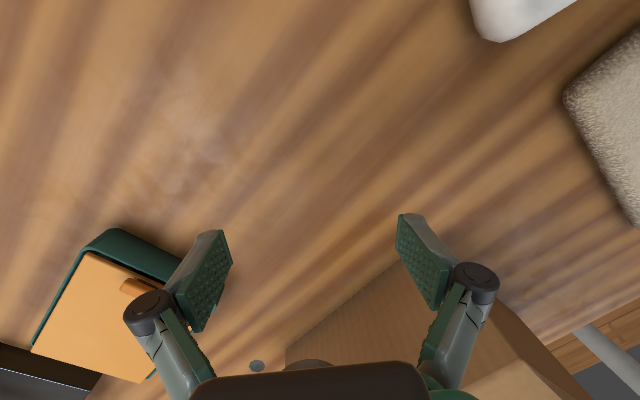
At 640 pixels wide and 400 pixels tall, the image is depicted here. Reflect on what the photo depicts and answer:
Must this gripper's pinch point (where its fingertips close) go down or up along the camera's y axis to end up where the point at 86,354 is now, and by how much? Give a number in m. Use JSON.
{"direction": "down", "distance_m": 0.149}

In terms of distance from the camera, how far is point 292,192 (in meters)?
0.23

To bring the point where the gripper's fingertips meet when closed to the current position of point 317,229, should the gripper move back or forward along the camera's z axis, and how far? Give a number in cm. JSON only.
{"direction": "forward", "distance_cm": 11.4}

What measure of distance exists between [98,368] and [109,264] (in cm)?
17.0

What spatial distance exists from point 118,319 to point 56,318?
0.06m

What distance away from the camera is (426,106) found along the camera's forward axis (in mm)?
198

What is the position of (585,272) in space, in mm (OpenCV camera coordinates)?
(348, 95, 305)

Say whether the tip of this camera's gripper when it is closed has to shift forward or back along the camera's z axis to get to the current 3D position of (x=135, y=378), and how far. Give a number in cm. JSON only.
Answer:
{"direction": "forward", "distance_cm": 15.0}

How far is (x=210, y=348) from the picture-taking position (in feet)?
1.08

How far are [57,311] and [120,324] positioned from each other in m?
0.06

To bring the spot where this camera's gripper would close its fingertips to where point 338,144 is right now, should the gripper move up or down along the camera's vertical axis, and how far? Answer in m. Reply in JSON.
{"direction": "up", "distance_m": 0.072}

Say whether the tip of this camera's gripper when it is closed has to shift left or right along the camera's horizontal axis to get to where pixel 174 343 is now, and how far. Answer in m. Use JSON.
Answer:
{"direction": "left", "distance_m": 0.041}

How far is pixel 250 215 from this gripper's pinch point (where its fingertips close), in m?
0.12

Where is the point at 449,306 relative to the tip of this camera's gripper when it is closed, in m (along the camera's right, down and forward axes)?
(0.047, 0.013, -0.057)

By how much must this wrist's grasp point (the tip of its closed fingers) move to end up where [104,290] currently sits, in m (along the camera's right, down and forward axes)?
(-0.197, 0.062, 0.082)

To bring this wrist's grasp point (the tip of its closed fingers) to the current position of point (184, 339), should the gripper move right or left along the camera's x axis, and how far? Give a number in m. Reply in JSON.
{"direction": "left", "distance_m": 0.038}

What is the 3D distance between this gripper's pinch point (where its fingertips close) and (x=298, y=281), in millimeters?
167

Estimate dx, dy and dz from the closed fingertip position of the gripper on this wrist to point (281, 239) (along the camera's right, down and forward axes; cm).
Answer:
(-3.8, 2.1, 11.7)

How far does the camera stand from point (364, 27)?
170mm

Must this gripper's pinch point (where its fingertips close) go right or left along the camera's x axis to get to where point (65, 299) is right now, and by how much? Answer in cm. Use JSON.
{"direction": "left", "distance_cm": 23.5}
